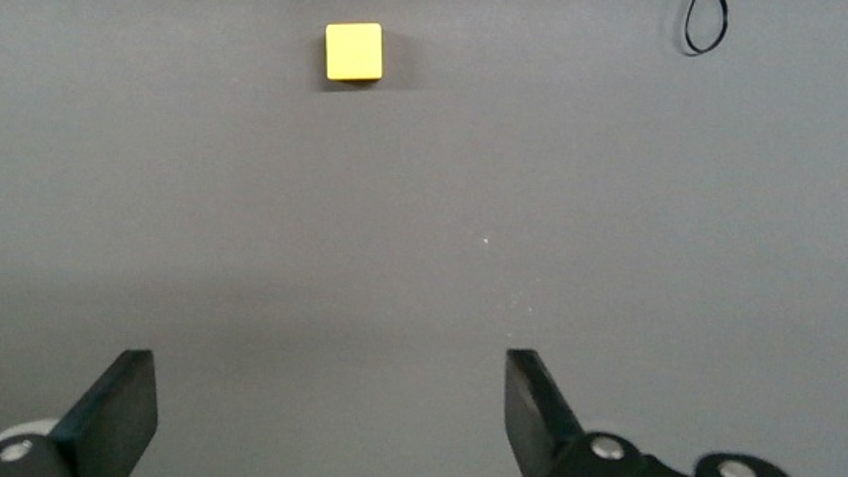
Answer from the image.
- Is the block located at (356,50) small enough across to fit a 70 mm opening? Reply YES or NO.
- YES
- Where along the depth axis is the block located at (356,50), counting from the camera in mm?
- Approximately 545 mm
